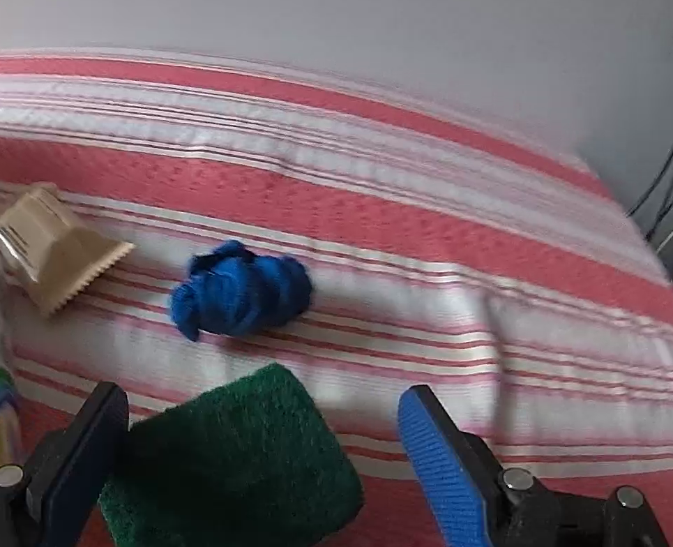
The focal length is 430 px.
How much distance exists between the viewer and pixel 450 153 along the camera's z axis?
344 mm

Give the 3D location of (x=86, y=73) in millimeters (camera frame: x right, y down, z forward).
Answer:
(-220, -186, 313)

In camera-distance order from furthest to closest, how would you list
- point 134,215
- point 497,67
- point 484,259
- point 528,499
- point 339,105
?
point 497,67 → point 339,105 → point 484,259 → point 134,215 → point 528,499

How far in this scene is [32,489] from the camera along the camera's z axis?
0.06m

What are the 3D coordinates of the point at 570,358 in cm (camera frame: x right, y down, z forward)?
(13.2, 4.5, 21.1)

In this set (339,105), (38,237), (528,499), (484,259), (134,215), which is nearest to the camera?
(528,499)

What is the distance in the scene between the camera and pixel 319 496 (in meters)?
0.09

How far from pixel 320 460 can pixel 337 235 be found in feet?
0.47

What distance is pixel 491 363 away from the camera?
7.49 inches

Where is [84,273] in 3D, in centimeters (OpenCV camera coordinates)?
(-10.0, 0.0, 15.1)

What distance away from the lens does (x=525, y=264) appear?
10.17 inches

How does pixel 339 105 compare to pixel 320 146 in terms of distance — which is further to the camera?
pixel 339 105

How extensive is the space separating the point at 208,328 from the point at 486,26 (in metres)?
0.43

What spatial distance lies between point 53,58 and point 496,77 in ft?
1.58

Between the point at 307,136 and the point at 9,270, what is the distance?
21.8 centimetres

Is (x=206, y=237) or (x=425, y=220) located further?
(x=425, y=220)

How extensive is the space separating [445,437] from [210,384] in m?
0.09

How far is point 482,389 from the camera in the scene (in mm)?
180

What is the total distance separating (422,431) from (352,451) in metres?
0.05

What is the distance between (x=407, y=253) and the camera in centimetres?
23.1

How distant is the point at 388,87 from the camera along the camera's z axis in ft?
1.41

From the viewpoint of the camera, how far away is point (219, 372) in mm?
151
